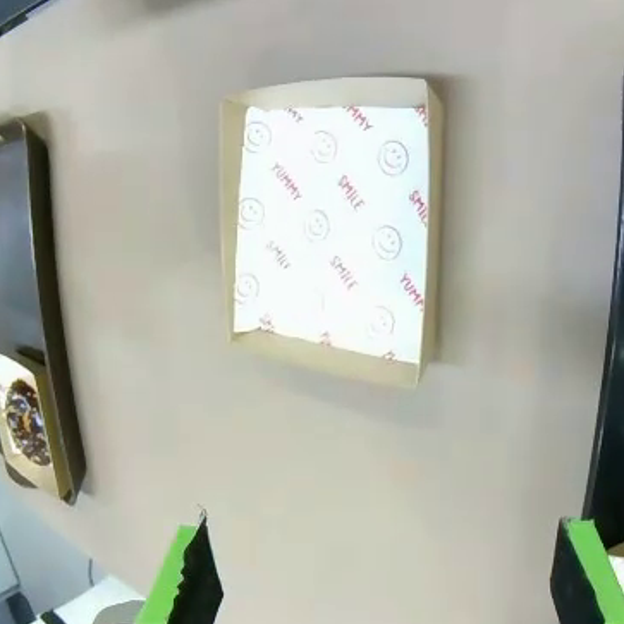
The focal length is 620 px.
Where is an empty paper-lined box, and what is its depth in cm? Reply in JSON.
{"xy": [337, 231], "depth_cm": 32.7}
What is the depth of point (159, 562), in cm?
55.8
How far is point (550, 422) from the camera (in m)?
0.290
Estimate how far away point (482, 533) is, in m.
0.330
